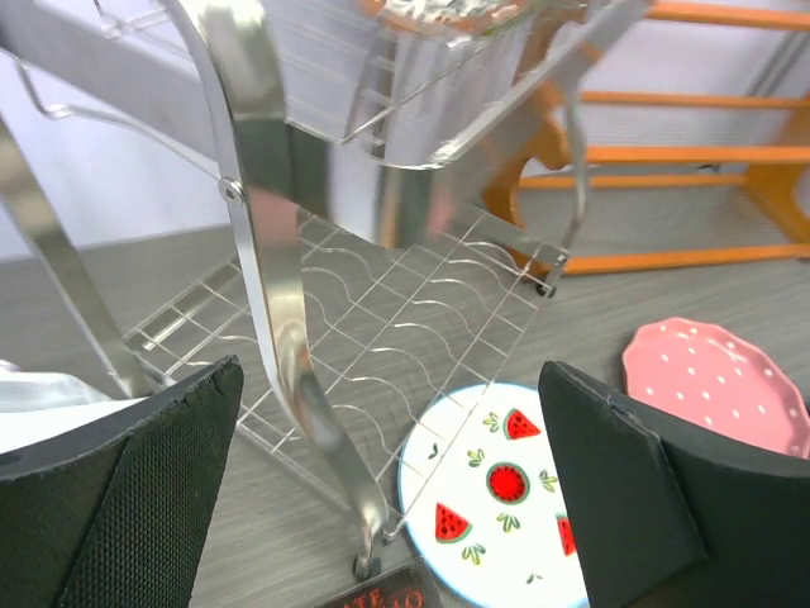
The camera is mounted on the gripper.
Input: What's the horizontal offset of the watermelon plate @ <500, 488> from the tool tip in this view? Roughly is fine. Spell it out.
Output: Nine centimetres right.
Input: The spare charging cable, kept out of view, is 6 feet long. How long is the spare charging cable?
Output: The spare charging cable is 6 feet long.
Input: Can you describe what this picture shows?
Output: A gripper's two dark fingers are in front of a silver metal dish rack on a grey wood-look surface, with a watermelon-patterned plate, a pink dotted plate and an orange-brown wooden rack nearby.
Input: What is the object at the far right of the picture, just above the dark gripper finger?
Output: It is a pink plate with white dots and a scalloped edge.
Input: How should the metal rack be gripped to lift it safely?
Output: Firmly by its sturdy metal frame, keeping it level.
